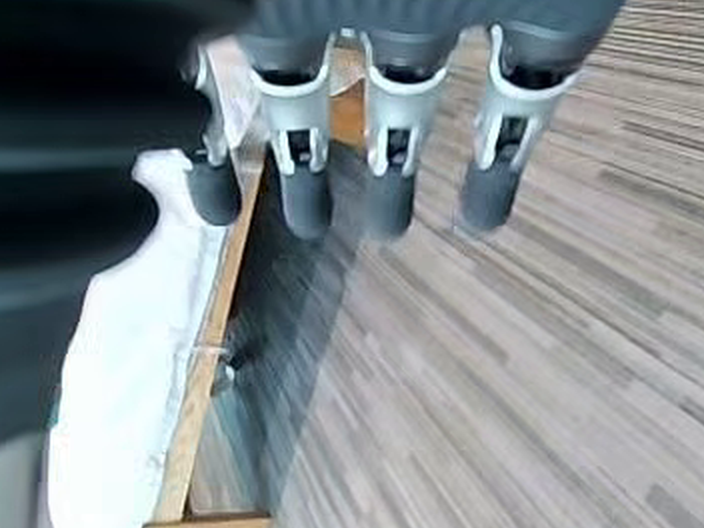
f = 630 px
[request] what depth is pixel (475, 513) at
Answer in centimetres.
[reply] The depth is 100.3 cm.
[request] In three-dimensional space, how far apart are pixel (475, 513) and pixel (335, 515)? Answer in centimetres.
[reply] Around 50.7 cm, point to point.
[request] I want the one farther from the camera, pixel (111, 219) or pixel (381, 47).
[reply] Pixel (381, 47) is deeper.
